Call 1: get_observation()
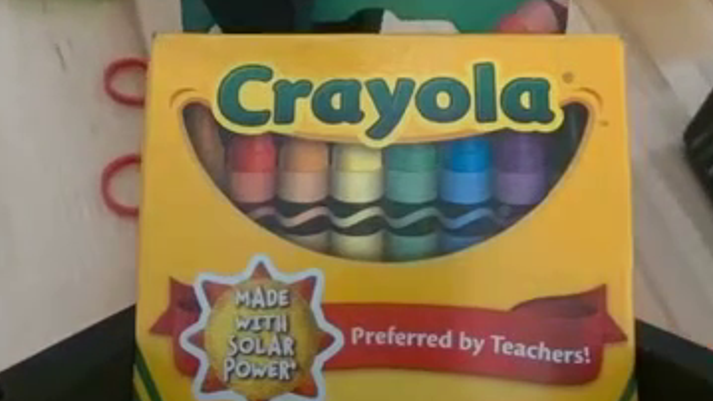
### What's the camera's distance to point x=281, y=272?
~8.6 cm

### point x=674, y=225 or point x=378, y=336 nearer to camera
point x=378, y=336

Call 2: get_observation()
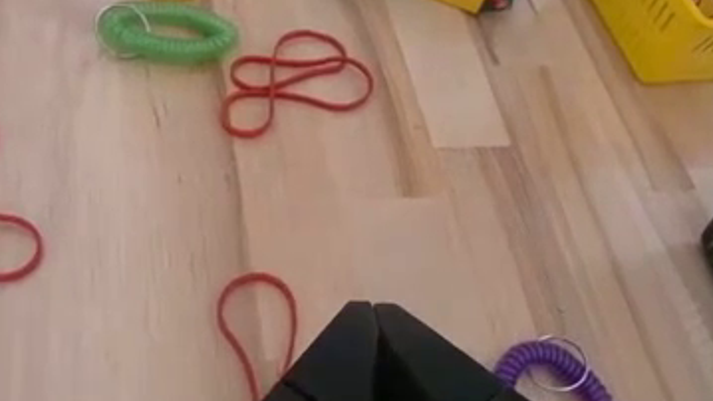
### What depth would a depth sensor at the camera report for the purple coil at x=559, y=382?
~25.7 cm

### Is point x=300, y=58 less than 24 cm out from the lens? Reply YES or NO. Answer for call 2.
NO

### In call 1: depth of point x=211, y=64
~9.1 cm

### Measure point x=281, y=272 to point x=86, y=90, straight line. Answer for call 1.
~17.1 cm

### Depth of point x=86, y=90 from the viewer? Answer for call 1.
~22.5 cm

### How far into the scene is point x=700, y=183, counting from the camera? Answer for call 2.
~34.0 cm

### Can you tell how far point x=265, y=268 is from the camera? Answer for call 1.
~8.6 cm

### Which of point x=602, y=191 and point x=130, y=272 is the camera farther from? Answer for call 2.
point x=602, y=191

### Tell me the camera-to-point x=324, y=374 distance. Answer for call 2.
~7.6 cm

